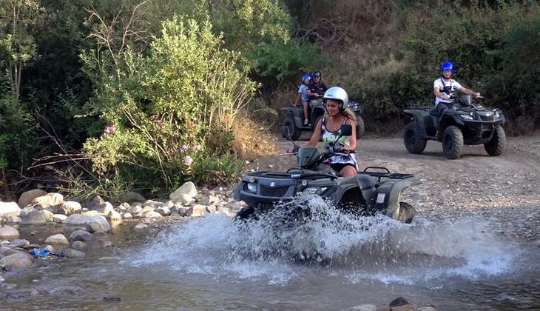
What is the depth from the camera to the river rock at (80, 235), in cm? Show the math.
Edges: (69, 236), (94, 237)
Physical size parallel to the image plane ≈ 35.6 cm
Apparent size = √((94 - 69)² + (237 - 236)²) = 25 px
Focal length ≈ 780 px
Distance = focal length · physical size / apparent size = 780 · 35.6 / 25 = 1110.7 cm
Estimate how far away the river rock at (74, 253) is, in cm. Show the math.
Edges: (59, 253), (85, 253)
Physical size parallel to the image plane ≈ 32.1 cm
Apparent size = 85 - 59 = 26 px
Distance = focal length · physical size / apparent size = 780 · 32.1 / 26 = 963.0 cm
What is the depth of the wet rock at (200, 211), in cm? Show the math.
Edges: (191, 211), (208, 211)
Physical size parallel to the image plane ≈ 28.7 cm
Apparent size = 208 - 191 = 17 px
Distance = focal length · physical size / apparent size = 780 · 28.7 / 17 = 1316.8 cm
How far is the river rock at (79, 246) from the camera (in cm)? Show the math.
Edges: (71, 243), (86, 247)
Physical size parallel to the image plane ≈ 21.2 cm
Apparent size = √((86 - 71)² + (247 - 243)²) = 16 px
Distance = focal length · physical size / apparent size = 780 · 21.2 / 16 = 1033.5 cm
